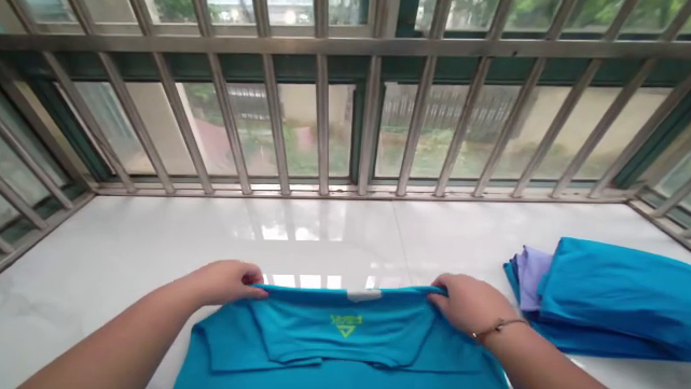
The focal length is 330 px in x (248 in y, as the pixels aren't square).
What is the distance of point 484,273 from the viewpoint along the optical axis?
99.3cm

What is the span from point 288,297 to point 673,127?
100.9 cm

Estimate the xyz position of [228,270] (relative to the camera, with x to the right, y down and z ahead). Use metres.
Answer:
(-0.164, 0.142, 0.448)

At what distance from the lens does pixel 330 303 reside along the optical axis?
0.502 metres

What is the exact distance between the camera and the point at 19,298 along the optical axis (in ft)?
1.813

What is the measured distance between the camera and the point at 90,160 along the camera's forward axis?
87.2 centimetres

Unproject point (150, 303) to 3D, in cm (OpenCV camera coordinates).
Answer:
(-21.7, 16.0, 34.4)

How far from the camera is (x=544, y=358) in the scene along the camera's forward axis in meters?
0.313

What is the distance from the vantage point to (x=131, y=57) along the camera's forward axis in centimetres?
72.3

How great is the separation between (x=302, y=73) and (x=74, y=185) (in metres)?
0.702

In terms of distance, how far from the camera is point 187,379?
0.405 meters

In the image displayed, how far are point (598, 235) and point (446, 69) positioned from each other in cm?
67.9

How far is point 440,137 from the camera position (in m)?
5.393

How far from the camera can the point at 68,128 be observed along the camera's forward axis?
80.6 cm

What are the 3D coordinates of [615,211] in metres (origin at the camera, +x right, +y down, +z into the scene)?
(0.716, 0.065, 0.910)
